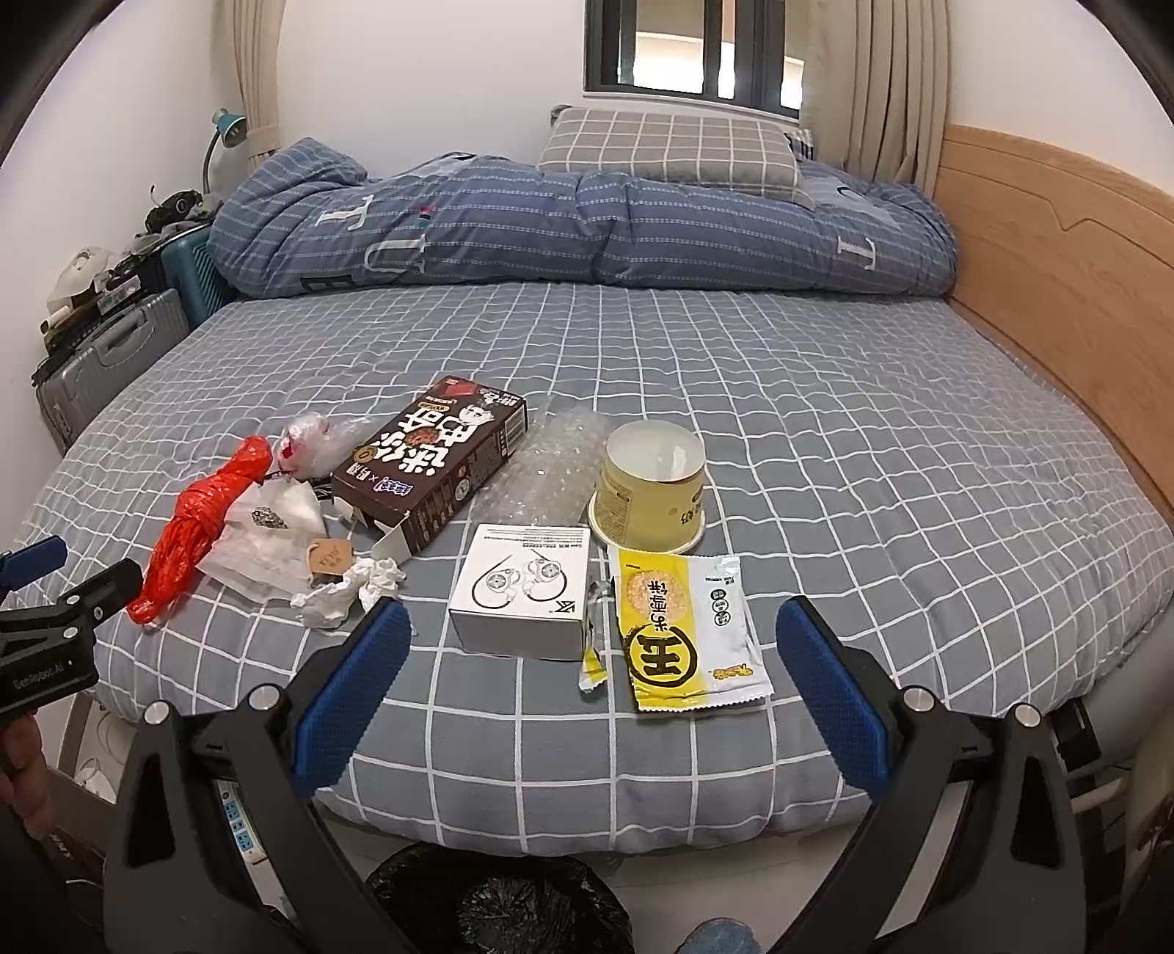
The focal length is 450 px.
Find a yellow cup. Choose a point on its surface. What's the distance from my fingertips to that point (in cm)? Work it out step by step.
Where the fingertips would meet: pixel (601, 603), depth ~ 12.9 cm
Yellow cup: pixel (650, 489), depth ~ 27.3 cm
Forward = object depth - fingertip depth = 27.3 - 12.9 = 14.4 cm
Right of the fingertips ~ 3.1 cm
Down from the fingertips ~ -3.0 cm
Distance = sqrt(forward**2 + right**2 + down**2) = sqrt(14.4**2 + 3.1**2 + (-3.0)**2) = 15.0 cm
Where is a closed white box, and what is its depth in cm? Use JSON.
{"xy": [525, 591], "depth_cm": 22.9}
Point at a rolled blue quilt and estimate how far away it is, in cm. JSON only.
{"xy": [573, 228], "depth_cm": 73.5}
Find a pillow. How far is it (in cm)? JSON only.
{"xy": [668, 151], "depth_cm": 81.4}
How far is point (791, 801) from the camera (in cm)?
19.6
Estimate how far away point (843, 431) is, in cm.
43.4
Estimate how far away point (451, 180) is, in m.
0.726
